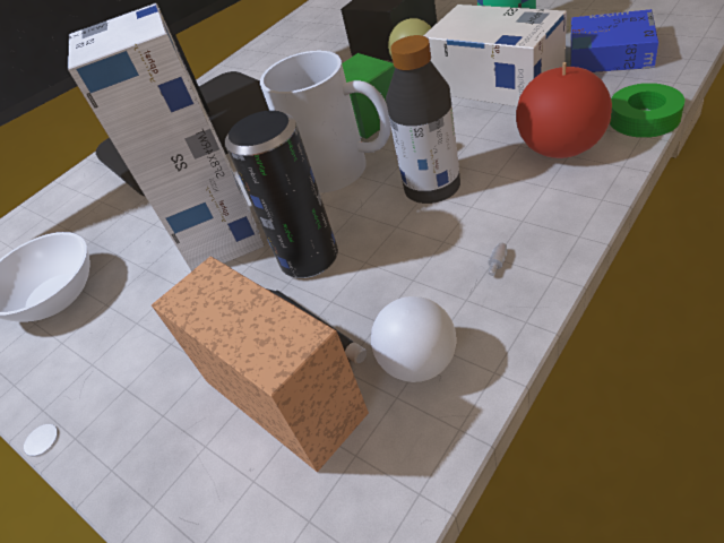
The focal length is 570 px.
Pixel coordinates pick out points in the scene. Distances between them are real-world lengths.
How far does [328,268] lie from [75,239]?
0.816ft

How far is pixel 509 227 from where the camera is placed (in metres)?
0.48

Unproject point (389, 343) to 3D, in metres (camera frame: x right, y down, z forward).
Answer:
(0.017, 0.045, 0.360)

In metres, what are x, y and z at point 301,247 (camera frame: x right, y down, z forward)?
(-0.048, -0.019, 0.456)

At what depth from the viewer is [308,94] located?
0.49 m

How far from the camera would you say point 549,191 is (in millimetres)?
497

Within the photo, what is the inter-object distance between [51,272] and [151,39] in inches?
11.12

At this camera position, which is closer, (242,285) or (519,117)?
(242,285)

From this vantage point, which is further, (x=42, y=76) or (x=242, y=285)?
(x=42, y=76)

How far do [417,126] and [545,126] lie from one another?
0.11 meters

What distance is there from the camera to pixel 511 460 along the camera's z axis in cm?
122.4

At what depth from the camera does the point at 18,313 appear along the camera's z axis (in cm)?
48.1

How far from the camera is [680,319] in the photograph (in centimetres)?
137.4

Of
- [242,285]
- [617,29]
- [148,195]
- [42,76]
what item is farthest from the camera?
[617,29]

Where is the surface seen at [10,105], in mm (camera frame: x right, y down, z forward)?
(-344, -162, 561)

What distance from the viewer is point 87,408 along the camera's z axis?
0.44 meters

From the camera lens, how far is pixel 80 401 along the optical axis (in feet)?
1.46

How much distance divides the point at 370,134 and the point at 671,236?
125.6 cm

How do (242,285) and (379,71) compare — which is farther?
(379,71)

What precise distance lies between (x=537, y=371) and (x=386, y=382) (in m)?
0.10

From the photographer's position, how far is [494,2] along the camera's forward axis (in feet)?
2.10

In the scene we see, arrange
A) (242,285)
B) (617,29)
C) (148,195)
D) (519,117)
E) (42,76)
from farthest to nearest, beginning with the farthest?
(617,29) → (42,76) → (519,117) → (148,195) → (242,285)

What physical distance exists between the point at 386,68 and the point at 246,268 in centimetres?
25.6
